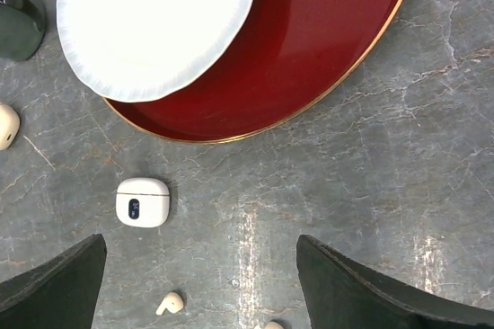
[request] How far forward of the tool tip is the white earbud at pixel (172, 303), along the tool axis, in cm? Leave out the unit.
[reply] 4.7
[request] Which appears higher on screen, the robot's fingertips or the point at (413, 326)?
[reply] the robot's fingertips
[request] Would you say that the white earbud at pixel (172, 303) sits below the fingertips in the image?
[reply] yes
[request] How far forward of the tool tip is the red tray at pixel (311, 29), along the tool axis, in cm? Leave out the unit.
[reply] 19.1
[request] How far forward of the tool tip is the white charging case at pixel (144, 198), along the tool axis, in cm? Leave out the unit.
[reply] 11.9
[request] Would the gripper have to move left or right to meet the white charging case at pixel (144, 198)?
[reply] left
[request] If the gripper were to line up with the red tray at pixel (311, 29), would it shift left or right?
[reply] right
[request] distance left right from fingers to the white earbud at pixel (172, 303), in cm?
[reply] left by 2.7
